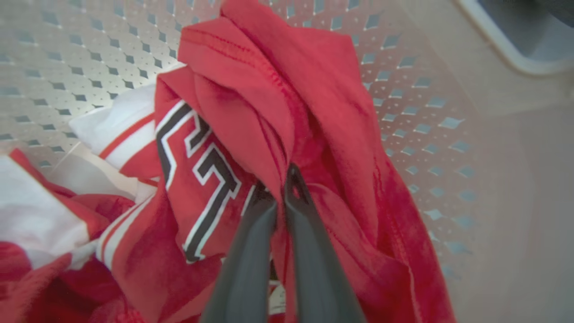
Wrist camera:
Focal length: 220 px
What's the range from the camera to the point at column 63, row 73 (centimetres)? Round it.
11 centimetres

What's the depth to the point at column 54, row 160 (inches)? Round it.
5 inches

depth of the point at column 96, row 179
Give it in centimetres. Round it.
16 centimetres

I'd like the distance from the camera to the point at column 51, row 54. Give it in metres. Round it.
0.10 metres

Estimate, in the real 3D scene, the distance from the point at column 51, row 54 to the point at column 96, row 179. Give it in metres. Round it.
0.09 metres

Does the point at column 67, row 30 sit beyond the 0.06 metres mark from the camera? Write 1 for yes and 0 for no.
1

